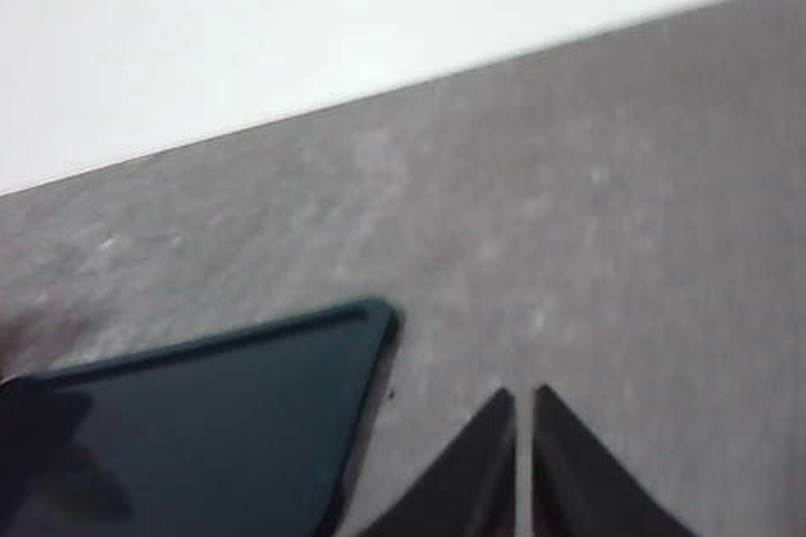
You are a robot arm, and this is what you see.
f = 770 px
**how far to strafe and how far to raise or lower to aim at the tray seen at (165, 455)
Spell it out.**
left by one hundred sixty-four millimetres; down by one hundred fifty-six millimetres

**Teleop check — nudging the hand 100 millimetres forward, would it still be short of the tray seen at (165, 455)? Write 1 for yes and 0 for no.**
1

